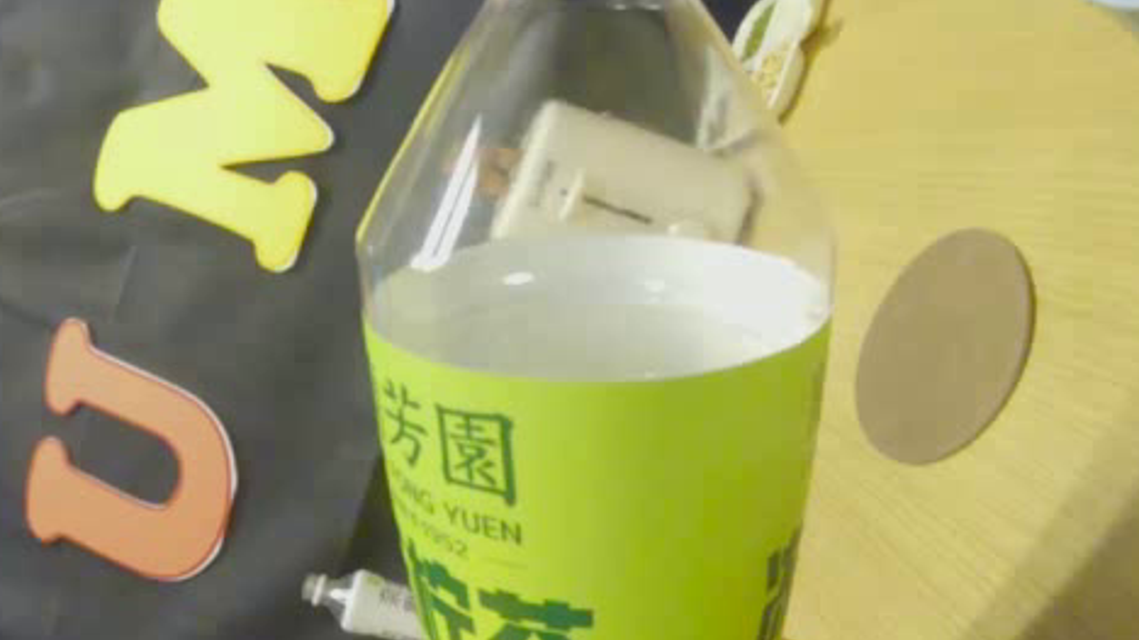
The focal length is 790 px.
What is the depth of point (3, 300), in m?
0.703
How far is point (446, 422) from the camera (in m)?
0.083
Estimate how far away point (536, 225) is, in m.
0.079
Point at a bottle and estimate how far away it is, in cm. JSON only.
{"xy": [592, 229], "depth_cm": 7.9}
